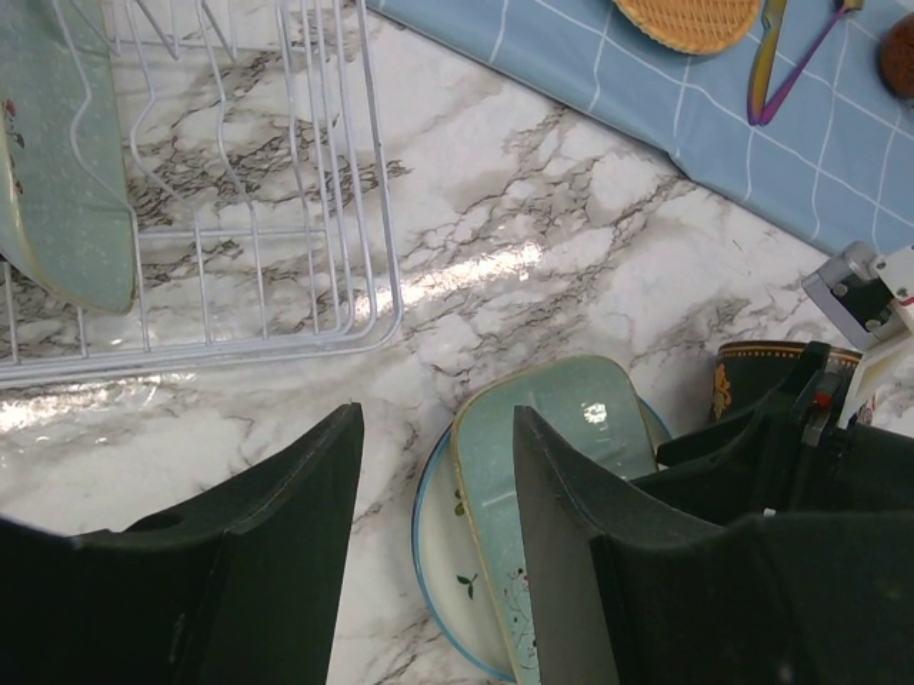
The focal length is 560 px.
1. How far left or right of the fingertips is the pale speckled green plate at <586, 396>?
9.0 cm right.
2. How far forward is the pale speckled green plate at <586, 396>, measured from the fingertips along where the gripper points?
Approximately 13.3 cm.
